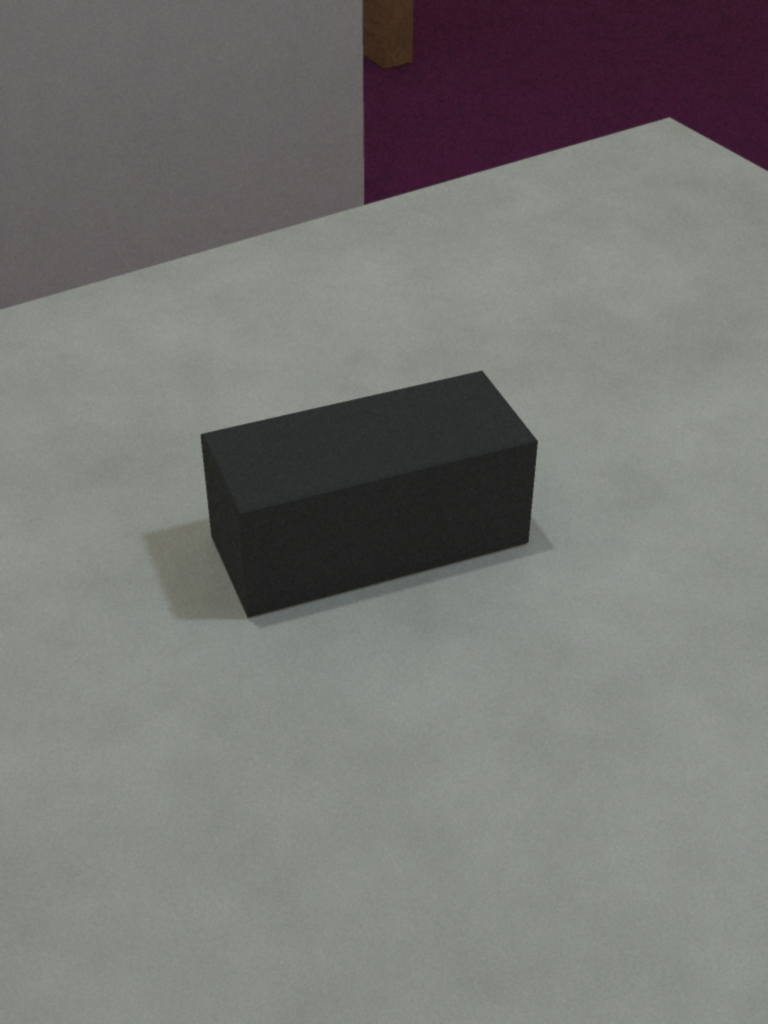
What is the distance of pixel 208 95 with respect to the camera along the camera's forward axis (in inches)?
59.92

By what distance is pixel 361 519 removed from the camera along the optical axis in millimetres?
450

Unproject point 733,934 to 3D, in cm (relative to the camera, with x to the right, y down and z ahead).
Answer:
(9.4, 11.4, 36.8)

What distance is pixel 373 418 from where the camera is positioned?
1.532ft

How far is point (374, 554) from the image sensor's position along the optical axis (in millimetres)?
463

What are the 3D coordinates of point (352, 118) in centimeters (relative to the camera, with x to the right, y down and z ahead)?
(-3.8, -47.4, 164.1)

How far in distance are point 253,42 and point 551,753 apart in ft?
4.153

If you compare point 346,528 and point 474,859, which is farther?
point 346,528

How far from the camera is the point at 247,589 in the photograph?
0.451 metres

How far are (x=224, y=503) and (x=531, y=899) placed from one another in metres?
0.161

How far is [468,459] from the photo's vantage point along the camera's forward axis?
17.79 inches

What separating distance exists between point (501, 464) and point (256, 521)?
0.086 m

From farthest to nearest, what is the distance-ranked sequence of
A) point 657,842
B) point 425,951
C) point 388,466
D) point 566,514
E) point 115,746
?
1. point 566,514
2. point 388,466
3. point 115,746
4. point 657,842
5. point 425,951

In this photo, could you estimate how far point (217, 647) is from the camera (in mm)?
449

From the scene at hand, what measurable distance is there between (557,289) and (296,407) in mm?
147

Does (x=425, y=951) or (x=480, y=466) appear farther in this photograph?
(x=480, y=466)

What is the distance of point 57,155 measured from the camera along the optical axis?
4.810 ft
